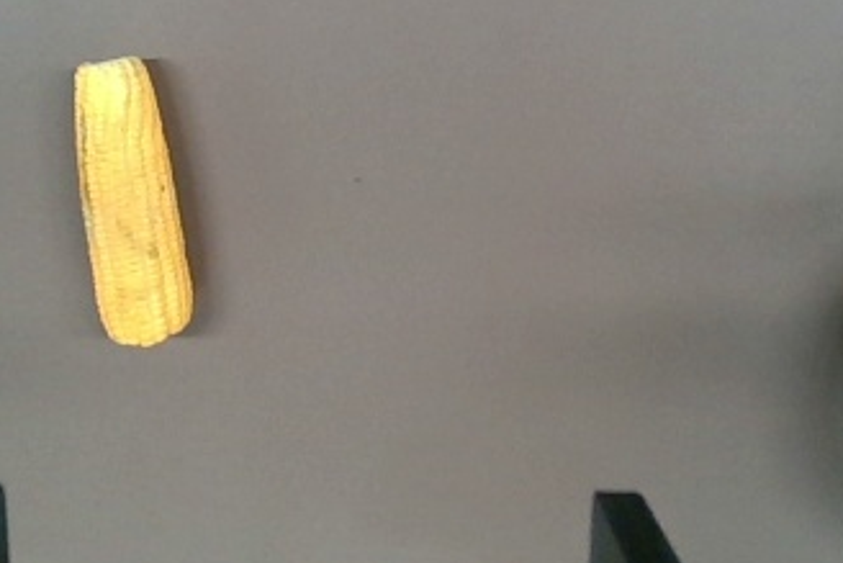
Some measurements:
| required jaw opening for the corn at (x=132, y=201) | 5 centimeters |
